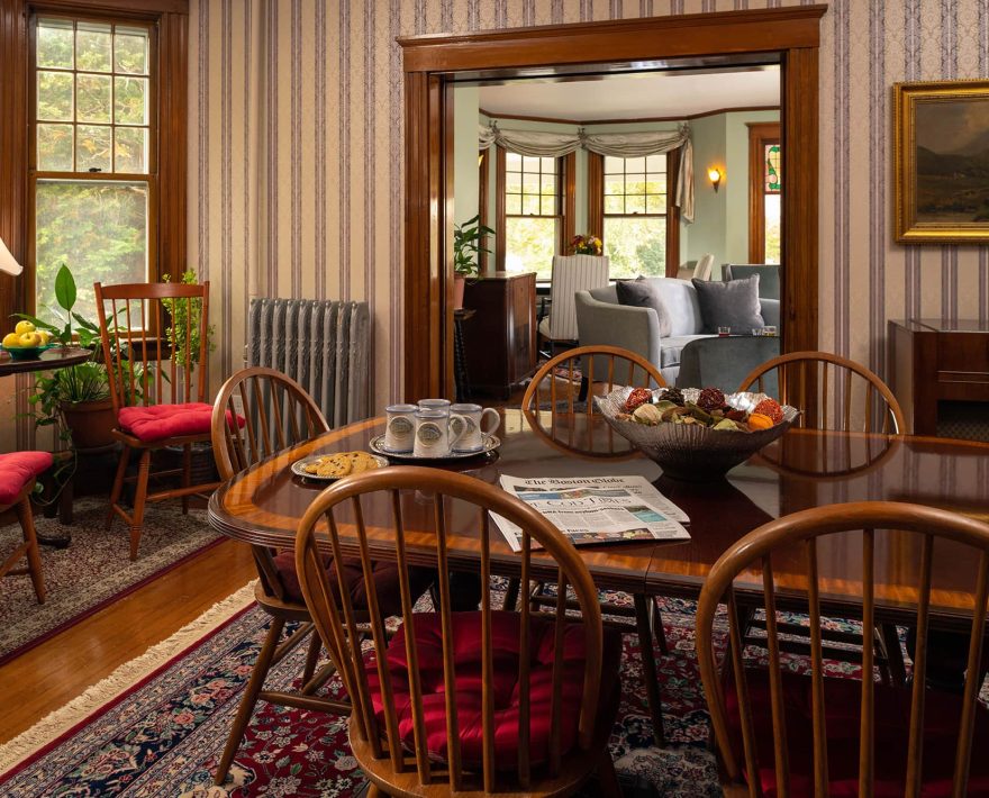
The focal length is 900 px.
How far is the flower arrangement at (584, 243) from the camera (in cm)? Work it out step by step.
Edge pixels: (569, 243), (603, 246)
True size ≈ 38.4 cm
Size in the image = √((603 - 569)² + (246 - 243)²) = 34 px
Distance = focal length × true size / size in the image = 900 × 38.4 / 34 = 1016.5 cm
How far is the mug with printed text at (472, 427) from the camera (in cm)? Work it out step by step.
Edge pixels: (452, 425), (500, 425)
True size ≈ 10.4 cm
Size in the image = 500 - 452 = 48 px
Distance = focal length × true size / size in the image = 900 × 10.4 / 48 = 195.0 cm
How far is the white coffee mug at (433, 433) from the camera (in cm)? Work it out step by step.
Edge pixels: (431, 409), (431, 458)
True size ≈ 10.1 cm
Size in the image = 458 - 409 = 49 px
Distance = focal length × true size / size in the image = 900 × 10.1 / 49 = 185.5 cm
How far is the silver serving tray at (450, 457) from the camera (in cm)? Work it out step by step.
Edge pixels: (369, 448), (499, 449)
True size ≈ 27.6 cm
Size in the image = √((499 - 369)² + (449 - 448)²) = 130 px
Distance = focal length × true size / size in the image = 900 × 27.6 / 130 = 191.1 cm
